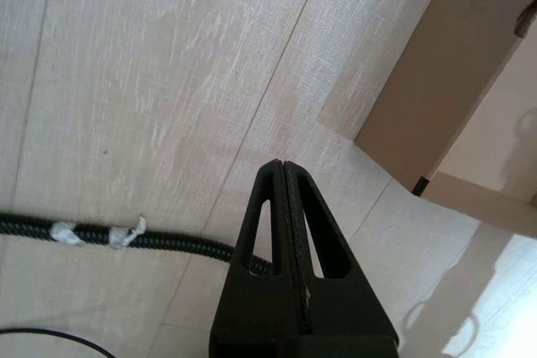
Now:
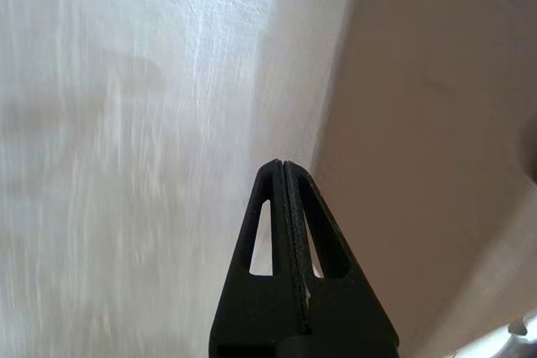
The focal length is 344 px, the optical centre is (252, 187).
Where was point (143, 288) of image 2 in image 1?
[335, 190]
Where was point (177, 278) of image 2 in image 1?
[352, 192]
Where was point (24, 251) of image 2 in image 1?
[305, 139]
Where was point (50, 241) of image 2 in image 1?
[316, 138]
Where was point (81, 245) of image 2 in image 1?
[325, 147]
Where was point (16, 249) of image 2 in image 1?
[303, 136]
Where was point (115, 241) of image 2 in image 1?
[339, 152]
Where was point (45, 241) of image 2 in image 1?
[315, 137]
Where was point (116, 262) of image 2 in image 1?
[333, 165]
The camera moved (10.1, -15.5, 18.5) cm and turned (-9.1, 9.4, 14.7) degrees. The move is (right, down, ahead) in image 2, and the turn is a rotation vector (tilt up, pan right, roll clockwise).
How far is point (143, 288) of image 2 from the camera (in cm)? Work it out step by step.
In image 1: (335, 190)
Lens distortion: small
With the camera's turn undone = (335, 190) rotated by (9.1, -9.4, -14.7) degrees = (269, 122)
Parallax in y = 122 - 288 = -166 px
Pixels from centre = 122 - 187 = -65 px
Depth = (focal length * move down - pixels from centre * move ahead) / parallax = (344 * (-15.5) - (-65) * 18.5) / (-166) = (-5332 - (-1202.5)) / (-166) = -4129.5 / (-166) = 24.9 cm
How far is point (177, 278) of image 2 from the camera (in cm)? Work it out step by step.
In image 1: (352, 192)
Lens distortion: small
With the camera's turn undone = (352, 192) rotated by (9.1, -9.4, -14.7) degrees = (286, 120)
Parallax in y = 120 - 278 = -158 px
Pixels from centre = 120 - 187 = -67 px
Depth = (focal length * move down - pixels from centre * move ahead) / parallax = (344 * (-15.5) - (-67) * 18.5) / (-158) = (-5332 - (-1239.5)) / (-158) = -4092.5 / (-158) = 25.9 cm
